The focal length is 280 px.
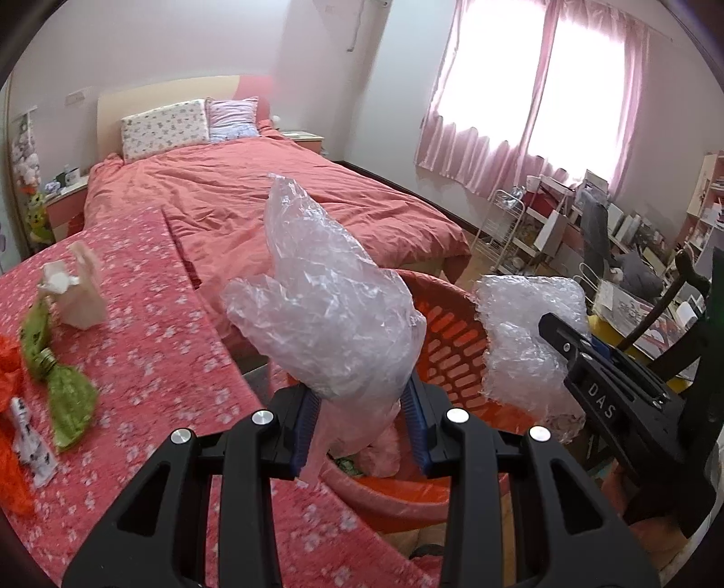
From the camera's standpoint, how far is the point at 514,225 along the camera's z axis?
173.1 centimetres

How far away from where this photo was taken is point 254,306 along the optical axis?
0.089m

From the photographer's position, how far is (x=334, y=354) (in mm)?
86

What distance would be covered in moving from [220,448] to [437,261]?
4.086 feet

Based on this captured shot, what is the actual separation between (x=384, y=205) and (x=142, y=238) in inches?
37.99

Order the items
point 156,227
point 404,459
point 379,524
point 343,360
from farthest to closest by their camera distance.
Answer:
point 404,459
point 156,227
point 379,524
point 343,360

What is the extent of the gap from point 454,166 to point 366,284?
8.018 ft

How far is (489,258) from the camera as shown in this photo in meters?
1.982

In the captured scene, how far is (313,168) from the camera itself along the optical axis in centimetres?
136.5

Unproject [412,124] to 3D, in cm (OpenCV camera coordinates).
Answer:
(48.5, -162.0, 225.3)

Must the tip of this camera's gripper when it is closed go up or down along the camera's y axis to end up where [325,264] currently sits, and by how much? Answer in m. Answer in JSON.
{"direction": "up", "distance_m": 0.045}

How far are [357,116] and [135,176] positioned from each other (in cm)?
235.8

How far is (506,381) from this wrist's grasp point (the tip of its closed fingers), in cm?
9.5

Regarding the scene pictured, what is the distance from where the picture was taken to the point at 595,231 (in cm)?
80.9

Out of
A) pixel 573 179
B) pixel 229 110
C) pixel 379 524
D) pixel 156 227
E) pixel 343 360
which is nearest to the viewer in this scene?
pixel 343 360

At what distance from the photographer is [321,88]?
7.169 ft

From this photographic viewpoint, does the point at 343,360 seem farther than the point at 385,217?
No

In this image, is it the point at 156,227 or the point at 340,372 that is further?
the point at 156,227

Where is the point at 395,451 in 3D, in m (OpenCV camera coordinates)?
(0.054, 0.248, 0.393)

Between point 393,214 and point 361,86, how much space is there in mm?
2365

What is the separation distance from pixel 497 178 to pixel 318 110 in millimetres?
1841

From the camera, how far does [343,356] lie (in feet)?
0.284

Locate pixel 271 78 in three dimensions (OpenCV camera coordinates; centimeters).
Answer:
(-78.7, -190.5, 179.8)

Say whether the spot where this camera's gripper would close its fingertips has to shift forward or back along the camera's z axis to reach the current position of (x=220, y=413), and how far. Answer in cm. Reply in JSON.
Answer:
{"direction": "forward", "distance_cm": 2.8}

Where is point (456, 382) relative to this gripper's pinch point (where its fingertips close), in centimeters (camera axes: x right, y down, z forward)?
(13.4, 8.8, 23.3)

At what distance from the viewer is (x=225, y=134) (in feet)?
5.367

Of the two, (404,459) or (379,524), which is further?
(404,459)
